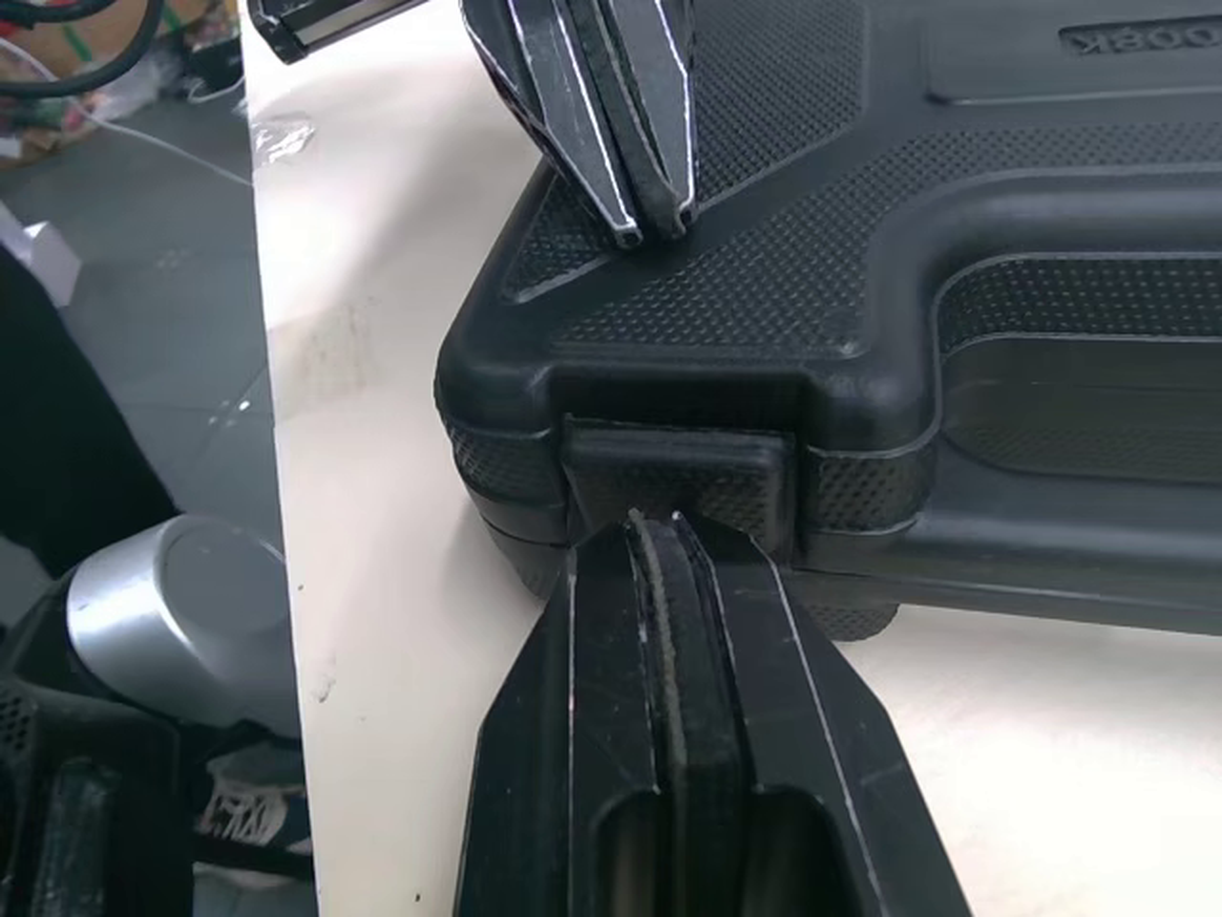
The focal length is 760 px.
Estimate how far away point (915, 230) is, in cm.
10.1
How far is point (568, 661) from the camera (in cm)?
6.4
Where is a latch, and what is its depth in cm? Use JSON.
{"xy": [674, 453], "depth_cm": 9.5}
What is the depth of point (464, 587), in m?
0.156
